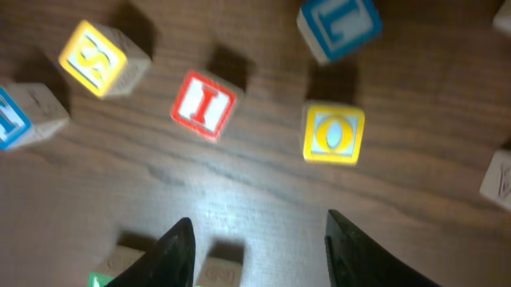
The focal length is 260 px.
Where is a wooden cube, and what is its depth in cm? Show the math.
Position in the image: (220, 271)
Edge pixels: (200, 272), (241, 272)
Span in the image = 241 − 200 = 41 px
Actual span ≈ 3.0 cm
Distance = focal length × actual span ÷ span in the image = 260 × 3.0 ÷ 41 = 19.0 cm
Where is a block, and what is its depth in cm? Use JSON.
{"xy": [101, 58], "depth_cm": 14.0}
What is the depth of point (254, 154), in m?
0.178
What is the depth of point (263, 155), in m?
0.177
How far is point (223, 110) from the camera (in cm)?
14.1
